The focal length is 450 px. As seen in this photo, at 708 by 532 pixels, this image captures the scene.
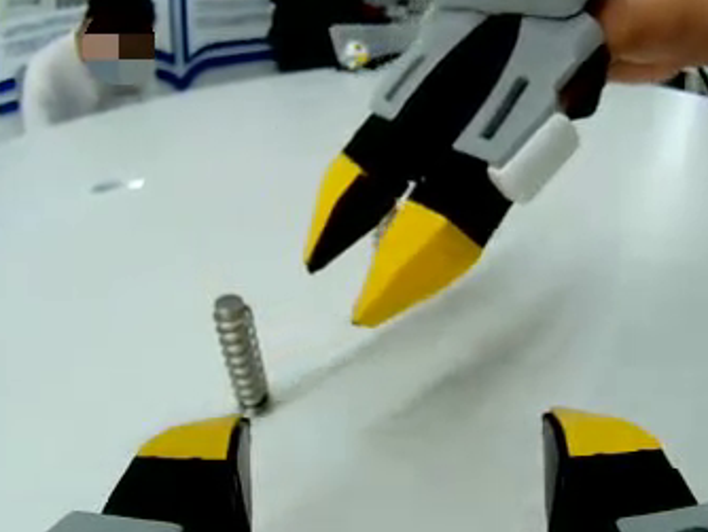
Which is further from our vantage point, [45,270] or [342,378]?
[45,270]

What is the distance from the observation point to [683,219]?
336 millimetres

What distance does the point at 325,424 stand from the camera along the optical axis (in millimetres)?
186

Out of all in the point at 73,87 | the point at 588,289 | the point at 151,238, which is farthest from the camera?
the point at 73,87

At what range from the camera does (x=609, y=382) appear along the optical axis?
7.53 inches

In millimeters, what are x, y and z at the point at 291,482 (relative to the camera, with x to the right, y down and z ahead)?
(-25, 85, 161)

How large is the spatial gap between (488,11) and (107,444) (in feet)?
0.808

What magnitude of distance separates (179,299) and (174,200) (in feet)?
0.563

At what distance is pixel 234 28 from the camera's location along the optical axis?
7.039 ft

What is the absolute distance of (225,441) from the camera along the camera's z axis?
3.83 inches

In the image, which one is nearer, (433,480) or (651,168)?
(433,480)

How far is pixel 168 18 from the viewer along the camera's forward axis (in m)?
1.861

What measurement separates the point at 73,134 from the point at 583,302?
2.777 feet

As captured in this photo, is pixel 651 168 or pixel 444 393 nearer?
pixel 444 393

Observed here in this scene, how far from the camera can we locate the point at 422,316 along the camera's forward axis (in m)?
0.249

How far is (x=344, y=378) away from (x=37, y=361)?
17.8 centimetres

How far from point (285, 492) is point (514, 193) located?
0.136 meters

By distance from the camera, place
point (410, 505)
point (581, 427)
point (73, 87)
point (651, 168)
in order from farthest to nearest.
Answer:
point (73, 87)
point (651, 168)
point (410, 505)
point (581, 427)

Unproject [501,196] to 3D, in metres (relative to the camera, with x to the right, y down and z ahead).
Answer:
(0.047, -0.022, 0.137)

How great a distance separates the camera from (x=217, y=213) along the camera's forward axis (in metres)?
0.376

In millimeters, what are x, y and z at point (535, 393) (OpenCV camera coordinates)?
(83, 62, 193)

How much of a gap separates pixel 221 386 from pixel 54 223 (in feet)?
0.965

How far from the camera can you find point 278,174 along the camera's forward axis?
452 millimetres
